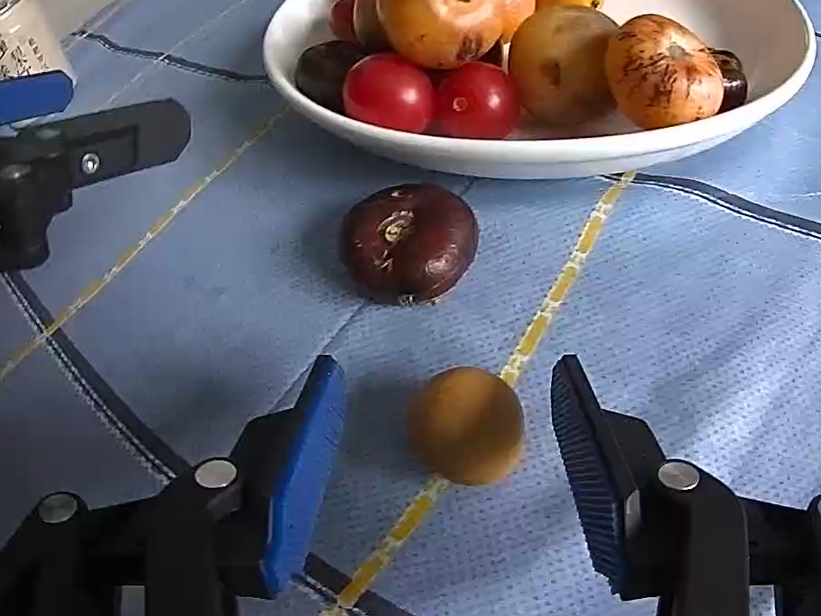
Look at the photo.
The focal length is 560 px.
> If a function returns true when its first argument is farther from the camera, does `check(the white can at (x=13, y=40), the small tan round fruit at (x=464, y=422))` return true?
yes
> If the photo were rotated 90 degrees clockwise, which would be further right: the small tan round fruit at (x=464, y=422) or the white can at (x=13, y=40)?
the white can
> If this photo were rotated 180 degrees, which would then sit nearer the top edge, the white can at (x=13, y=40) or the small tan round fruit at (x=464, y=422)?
the small tan round fruit
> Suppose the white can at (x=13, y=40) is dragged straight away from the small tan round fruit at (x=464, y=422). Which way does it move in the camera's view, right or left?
left
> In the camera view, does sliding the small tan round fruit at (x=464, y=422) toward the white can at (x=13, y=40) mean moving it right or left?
left
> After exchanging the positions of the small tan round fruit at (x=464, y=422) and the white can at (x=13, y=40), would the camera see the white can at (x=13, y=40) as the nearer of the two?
yes
